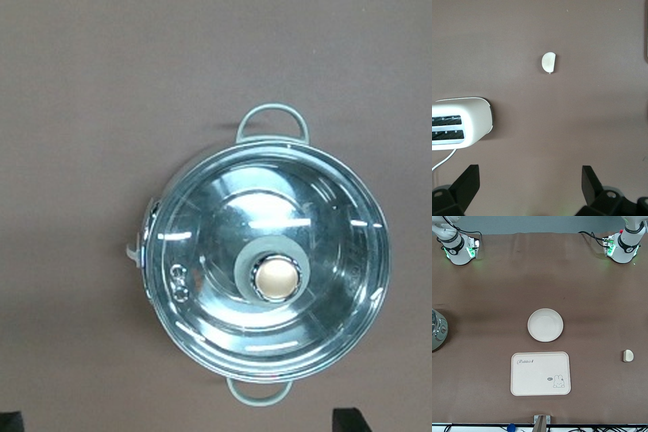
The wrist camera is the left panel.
Question: Hey, how wide's the pot at (269, 274)?
Answer: 25.5 cm.

